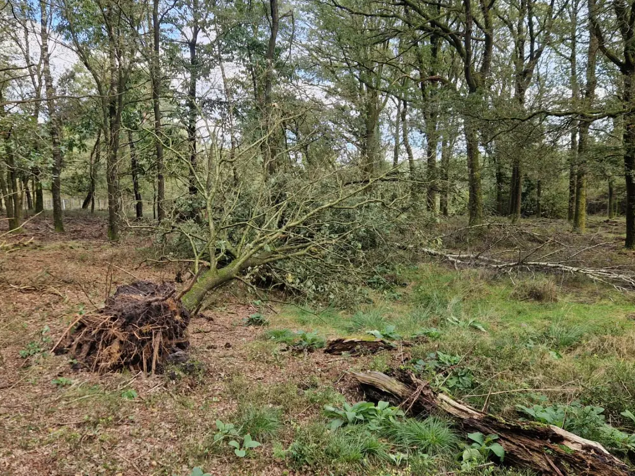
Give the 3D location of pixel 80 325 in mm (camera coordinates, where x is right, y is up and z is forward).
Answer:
(-2878, -1063, 4492)

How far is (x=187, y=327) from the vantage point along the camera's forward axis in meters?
4.73

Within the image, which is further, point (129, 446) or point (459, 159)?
point (459, 159)

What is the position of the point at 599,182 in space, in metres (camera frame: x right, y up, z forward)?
(11.93, 2.35, 17.18)

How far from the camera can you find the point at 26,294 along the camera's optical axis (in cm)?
606

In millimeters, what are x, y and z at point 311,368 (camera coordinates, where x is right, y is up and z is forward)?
(-80, -1446, 4266)

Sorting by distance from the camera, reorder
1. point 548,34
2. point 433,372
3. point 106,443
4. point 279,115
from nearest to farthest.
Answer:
1. point 106,443
2. point 433,372
3. point 279,115
4. point 548,34

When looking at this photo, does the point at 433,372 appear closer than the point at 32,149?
Yes

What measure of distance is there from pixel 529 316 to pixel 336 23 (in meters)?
11.7

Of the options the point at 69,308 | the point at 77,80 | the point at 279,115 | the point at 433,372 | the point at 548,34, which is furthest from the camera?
the point at 77,80

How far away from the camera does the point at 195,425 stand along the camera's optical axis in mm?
3048

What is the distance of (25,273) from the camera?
717cm

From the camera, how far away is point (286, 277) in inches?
296

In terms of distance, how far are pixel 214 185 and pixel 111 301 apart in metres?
2.59

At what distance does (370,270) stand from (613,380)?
193 inches

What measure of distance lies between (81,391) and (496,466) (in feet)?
11.3

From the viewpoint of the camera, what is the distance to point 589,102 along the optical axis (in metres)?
8.58

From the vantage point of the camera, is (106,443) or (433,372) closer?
(106,443)

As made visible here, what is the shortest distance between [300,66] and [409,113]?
4.91 m

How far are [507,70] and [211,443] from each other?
12.6 m

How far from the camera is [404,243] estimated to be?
9728 mm

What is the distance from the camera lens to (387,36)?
13344 millimetres

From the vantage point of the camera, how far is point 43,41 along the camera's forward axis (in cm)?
1229
